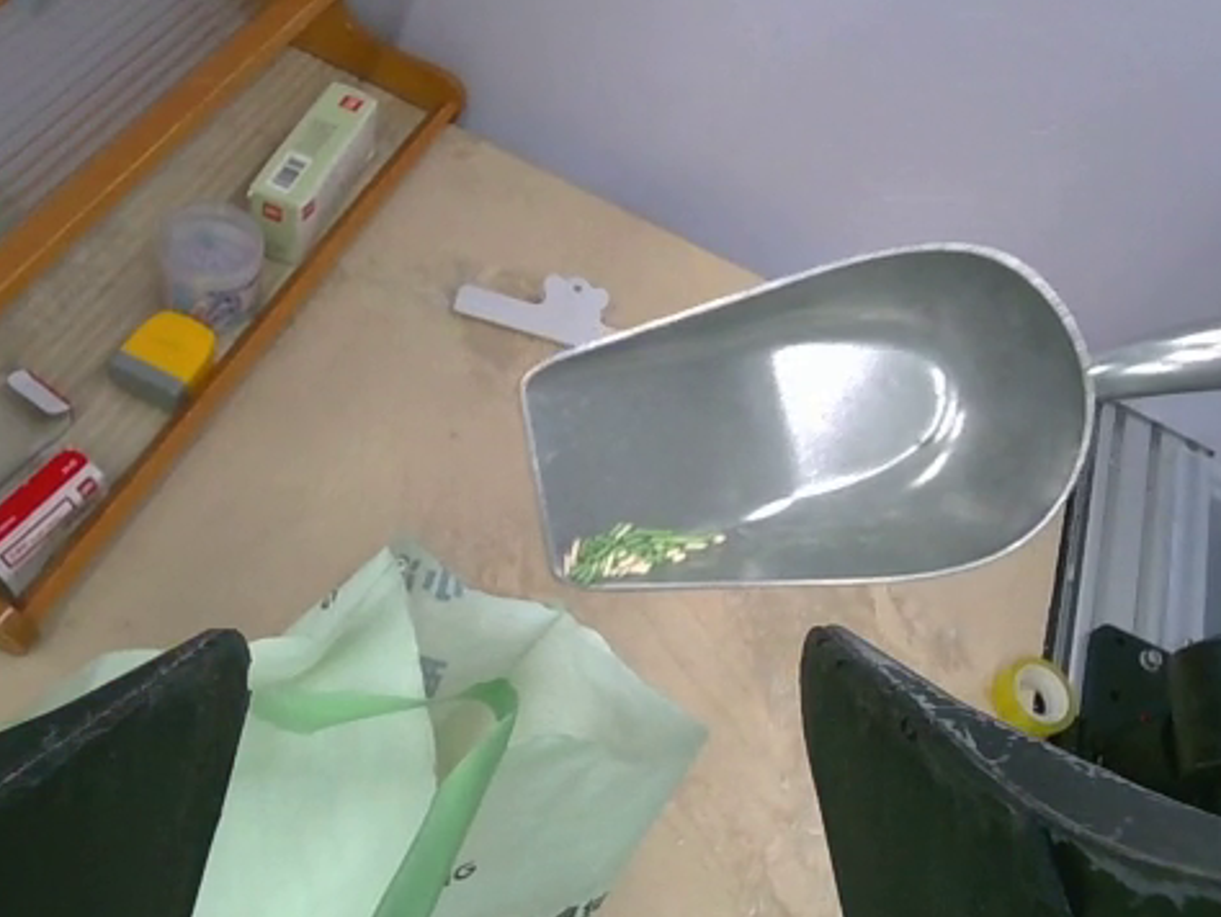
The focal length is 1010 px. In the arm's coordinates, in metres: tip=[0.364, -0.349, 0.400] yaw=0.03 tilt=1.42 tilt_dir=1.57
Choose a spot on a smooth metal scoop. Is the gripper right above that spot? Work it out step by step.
Smooth metal scoop: at (877, 415)
Going straight down, the gripper lands at: (453, 809)
Gap right in the image ≈ 0.099 m
Gap up in the image ≈ 0.096 m
Image right, in the arm's axes = (cos(yaw), sin(yaw)) = (cos(0.03), sin(0.03)) = (1.000, 0.030)
Image up, in the arm's axes = (-sin(yaw), cos(yaw)) = (-0.030, 1.000)
Move = gap right × image right + gap up × image up = 0.099 × (1.000, 0.030) + 0.096 × (-0.030, 1.000) = (0.096, 0.099) m
Target = tip + move = (0.364, -0.349) + (0.096, 0.099) = (0.460, -0.250) m
Length of the move = √(0.096² + 0.099²) = 0.138 m
Lined up (within 0.02 m)? 0.138 ≥ 0.02, so no
